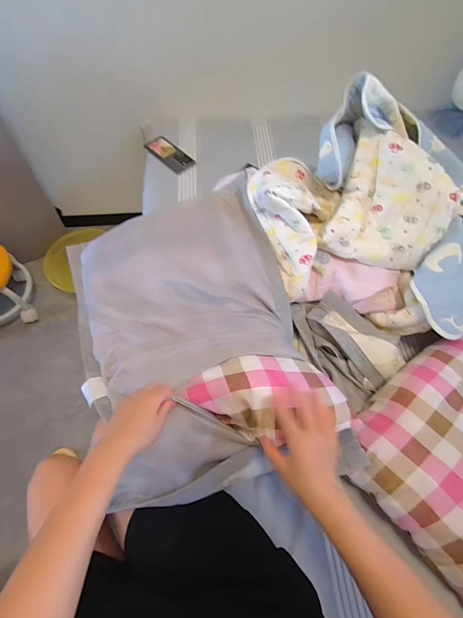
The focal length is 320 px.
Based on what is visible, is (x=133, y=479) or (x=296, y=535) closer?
(x=133, y=479)

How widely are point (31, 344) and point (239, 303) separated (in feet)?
2.987

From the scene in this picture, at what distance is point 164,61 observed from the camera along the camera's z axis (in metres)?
1.132

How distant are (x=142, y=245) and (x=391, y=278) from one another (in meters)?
0.518

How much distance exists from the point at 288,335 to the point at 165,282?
26.9 centimetres

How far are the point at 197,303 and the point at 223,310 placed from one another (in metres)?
0.055

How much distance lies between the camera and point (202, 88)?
1.167m

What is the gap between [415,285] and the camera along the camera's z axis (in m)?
0.602

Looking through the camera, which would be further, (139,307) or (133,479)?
(139,307)

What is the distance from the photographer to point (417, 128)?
62.2 cm

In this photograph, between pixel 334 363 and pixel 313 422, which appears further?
pixel 334 363

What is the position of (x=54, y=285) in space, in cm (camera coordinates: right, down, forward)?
(-65.0, -8.5, 116.7)

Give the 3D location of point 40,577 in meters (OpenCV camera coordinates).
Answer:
(-0.177, 0.249, 0.295)

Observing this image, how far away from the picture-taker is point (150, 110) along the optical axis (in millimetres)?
1195

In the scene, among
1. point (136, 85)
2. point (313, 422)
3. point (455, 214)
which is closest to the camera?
point (313, 422)

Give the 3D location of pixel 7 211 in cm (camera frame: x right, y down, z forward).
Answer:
(-74.4, -32.3, 105.1)

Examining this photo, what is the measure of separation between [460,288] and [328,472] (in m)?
0.426

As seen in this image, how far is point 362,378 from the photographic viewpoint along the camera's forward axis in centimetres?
62.7

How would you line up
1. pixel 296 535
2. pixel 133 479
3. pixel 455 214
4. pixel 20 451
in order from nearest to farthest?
pixel 133 479
pixel 296 535
pixel 455 214
pixel 20 451

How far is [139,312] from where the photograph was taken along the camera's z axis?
2.080 feet

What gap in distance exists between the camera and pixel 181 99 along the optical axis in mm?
1180

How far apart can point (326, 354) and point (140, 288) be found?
400mm

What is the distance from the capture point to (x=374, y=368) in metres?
0.616
